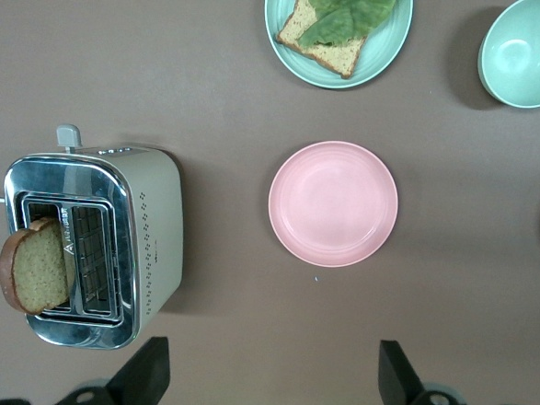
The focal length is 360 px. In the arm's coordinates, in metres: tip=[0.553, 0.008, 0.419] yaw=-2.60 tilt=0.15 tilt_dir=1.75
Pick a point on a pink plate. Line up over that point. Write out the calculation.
Pink plate: pixel (334, 202)
Spot straight below the gripper: (305, 203)
Offset right in the image ≈ 0.047 m
Offset up in the image ≈ 0.002 m
Image right, in the arm's axes = (cos(yaw), sin(yaw)) = (cos(-2.60), sin(-2.60)) = (-0.857, -0.516)
Image up, in the arm's axes = (-sin(yaw), cos(yaw)) = (0.516, -0.857)
Move = offset right × image right + offset up × image up = 0.047 × (-0.857, -0.516) + 0.002 × (0.516, -0.857) = (-0.039, -0.026) m
Target = tip + move = (0.553, 0.008) + (-0.039, -0.026) = (0.514, -0.018) m
Distance to move = √((-0.039)² + (-0.026)²) = 0.047 m
Lined up to begin with (within 0.02 m)? 0.047 ≥ 0.02, so no
